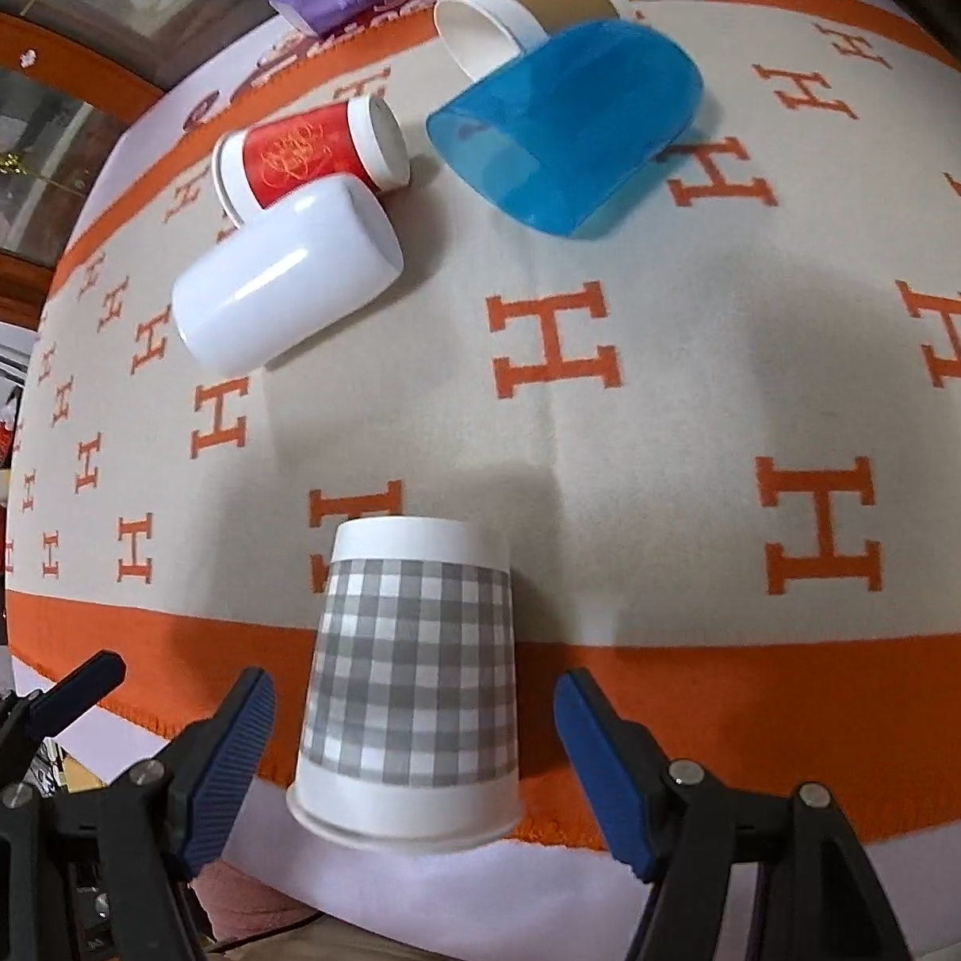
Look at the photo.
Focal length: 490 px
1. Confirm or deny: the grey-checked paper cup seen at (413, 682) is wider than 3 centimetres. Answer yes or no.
Yes.
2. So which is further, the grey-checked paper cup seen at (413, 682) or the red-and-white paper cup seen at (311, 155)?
The red-and-white paper cup, it's more distant.
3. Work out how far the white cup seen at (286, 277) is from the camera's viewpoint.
It's roughly 16.1 centimetres from the lens.
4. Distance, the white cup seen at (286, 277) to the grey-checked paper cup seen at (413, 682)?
roughly 15.1 centimetres
